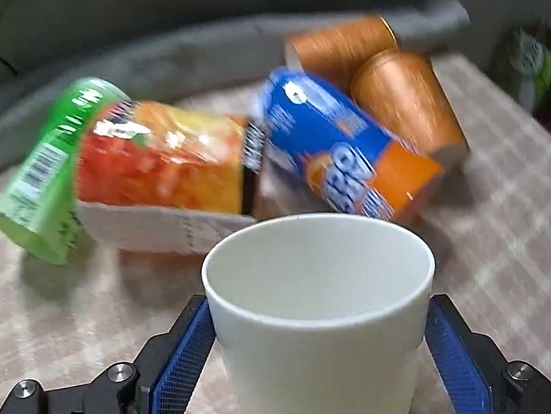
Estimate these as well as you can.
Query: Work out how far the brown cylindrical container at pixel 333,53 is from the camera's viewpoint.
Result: 266 millimetres.
